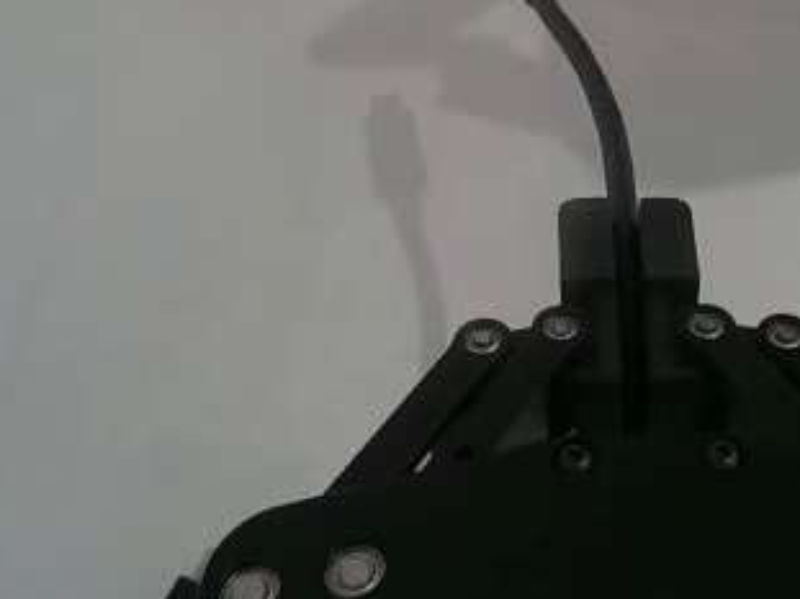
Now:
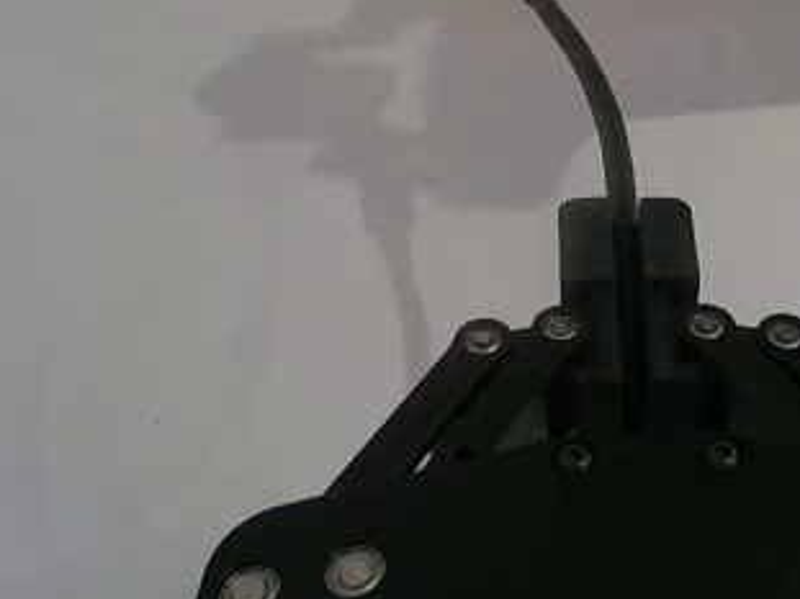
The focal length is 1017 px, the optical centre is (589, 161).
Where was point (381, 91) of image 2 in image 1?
[416, 92]
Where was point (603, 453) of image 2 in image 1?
on the gripper
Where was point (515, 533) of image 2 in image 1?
on the gripper
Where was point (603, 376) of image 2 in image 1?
on the gripper
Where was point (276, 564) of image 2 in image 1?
on the gripper
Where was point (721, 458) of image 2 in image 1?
on the gripper
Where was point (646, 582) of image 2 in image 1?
on the gripper
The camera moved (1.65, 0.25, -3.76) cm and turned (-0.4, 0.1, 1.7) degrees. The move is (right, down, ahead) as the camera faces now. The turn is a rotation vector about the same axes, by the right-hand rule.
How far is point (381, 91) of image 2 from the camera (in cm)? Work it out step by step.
Match in image 1: (416, 92)
Lens distortion: small
Without the rotation = (416, 92) rotated by (0.4, -0.1, -1.7) degrees = (412, 90)
Disparity in x = 412 - 381 = 31 px
Pixels from centre = 412 - 589 = -177 px
Depth = (focal length × move right - pixels from centre × move ahead) / disparity = (1017 × 1.65 - (-177) × (-3.76)) / 31 = (1678.05 - 665.52) / 31 = 1012.53 / 31 = 32.7 cm
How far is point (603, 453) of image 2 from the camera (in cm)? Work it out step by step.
Match in image 1: it moves with the camera, so can't triangulate
Estimated depth ≈ 11.2 cm
